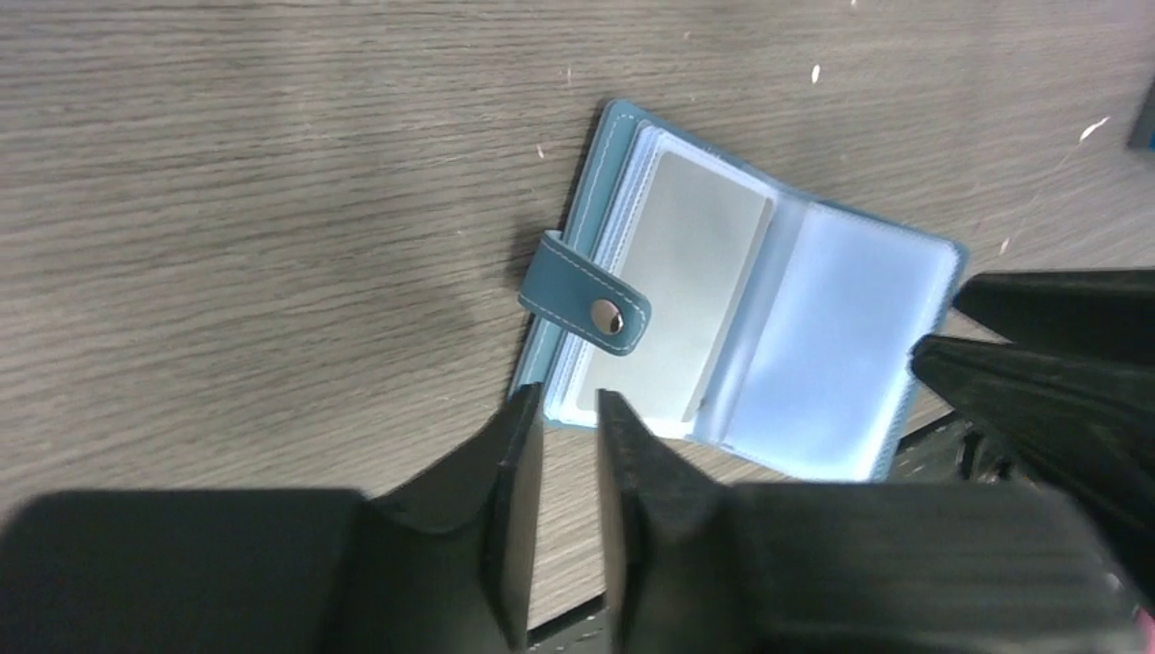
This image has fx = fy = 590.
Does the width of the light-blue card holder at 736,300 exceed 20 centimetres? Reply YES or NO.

NO.

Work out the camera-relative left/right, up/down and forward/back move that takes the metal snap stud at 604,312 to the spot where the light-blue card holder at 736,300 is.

5 centimetres to the right, 1 centimetre up, 5 centimetres forward.

